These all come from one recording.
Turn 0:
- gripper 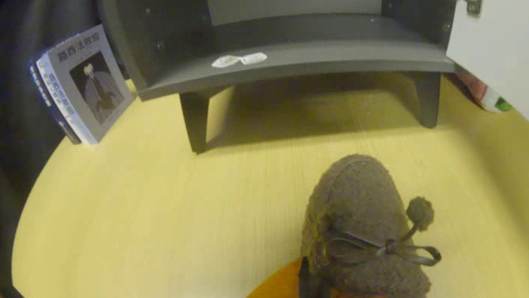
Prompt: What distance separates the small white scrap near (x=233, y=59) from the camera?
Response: roughly 0.257 m

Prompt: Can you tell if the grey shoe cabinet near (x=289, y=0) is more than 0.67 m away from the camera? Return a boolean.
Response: false

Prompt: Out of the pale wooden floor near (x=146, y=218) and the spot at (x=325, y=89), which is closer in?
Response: the pale wooden floor near (x=146, y=218)

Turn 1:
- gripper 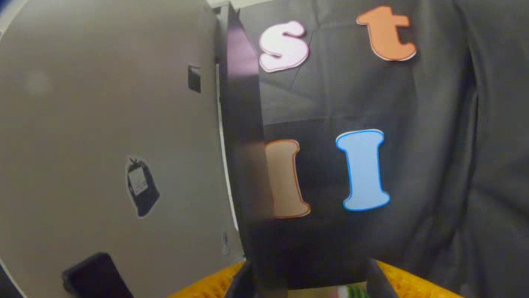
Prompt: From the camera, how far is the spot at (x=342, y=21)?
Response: roughly 0.779 m

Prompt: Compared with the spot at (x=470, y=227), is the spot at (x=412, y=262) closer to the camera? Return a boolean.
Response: false

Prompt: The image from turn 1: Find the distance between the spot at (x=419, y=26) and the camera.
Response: roughly 0.681 m

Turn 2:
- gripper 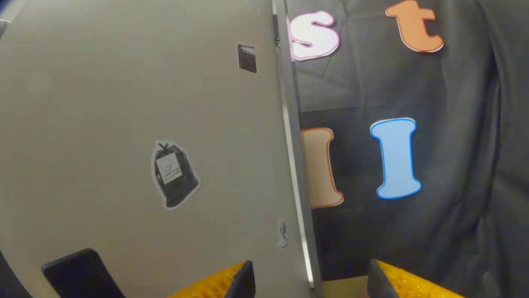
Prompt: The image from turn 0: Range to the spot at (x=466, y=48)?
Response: roughly 0.166 m

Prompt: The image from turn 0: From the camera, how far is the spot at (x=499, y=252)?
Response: roughly 0.146 m

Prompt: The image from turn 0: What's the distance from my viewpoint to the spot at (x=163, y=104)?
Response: roughly 0.464 m

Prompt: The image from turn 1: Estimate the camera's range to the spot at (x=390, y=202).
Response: roughly 0.759 m

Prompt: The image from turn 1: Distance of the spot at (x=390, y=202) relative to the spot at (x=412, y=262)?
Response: roughly 0.326 m

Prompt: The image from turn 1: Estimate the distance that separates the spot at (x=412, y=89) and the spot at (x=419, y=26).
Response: roughly 0.304 m

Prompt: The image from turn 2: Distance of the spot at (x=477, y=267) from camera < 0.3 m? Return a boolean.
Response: false

